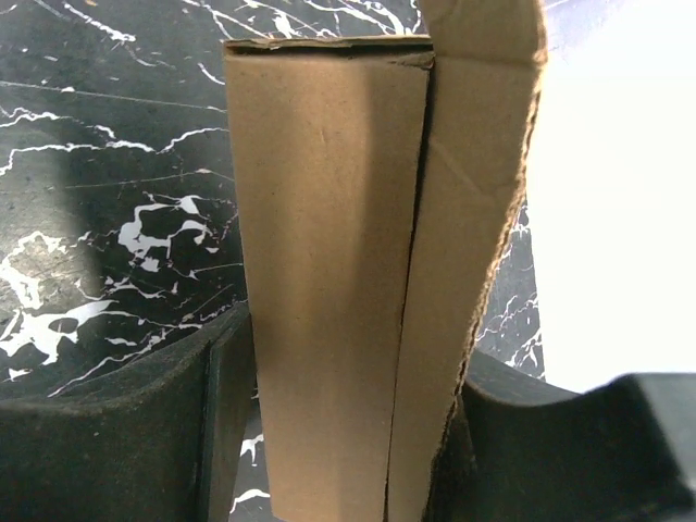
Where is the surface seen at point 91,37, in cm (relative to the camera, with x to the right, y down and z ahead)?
(-11.0, -9.8, 18.1)

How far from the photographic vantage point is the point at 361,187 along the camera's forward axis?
9.5 cm

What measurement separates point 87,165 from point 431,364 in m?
0.167

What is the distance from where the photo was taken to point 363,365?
0.117m

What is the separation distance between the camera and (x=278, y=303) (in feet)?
0.388

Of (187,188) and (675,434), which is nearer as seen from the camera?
(675,434)

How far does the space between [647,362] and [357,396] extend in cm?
41.4

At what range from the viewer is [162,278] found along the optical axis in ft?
0.647

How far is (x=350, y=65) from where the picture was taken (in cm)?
8.8

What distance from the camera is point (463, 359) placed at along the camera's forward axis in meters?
0.078

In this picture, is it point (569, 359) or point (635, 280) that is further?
point (569, 359)

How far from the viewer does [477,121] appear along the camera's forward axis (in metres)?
0.066

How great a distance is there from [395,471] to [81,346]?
13.6 centimetres

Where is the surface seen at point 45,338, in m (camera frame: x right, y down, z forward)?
(-0.119, 0.029, 0.166)

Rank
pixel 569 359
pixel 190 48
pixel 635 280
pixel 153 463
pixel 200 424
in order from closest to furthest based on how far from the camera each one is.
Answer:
pixel 153 463 < pixel 200 424 < pixel 190 48 < pixel 635 280 < pixel 569 359

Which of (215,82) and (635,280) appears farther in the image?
(635,280)

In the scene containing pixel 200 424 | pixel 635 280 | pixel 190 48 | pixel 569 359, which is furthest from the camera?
pixel 569 359

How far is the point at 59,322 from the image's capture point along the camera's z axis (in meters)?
0.169

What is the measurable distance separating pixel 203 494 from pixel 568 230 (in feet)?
1.473

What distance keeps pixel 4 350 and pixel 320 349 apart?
4.97 inches

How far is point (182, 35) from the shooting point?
0.682ft

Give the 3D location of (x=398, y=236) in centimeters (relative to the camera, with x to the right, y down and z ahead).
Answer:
(1.1, -0.6, 9.6)

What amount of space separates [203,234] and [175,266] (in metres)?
0.021
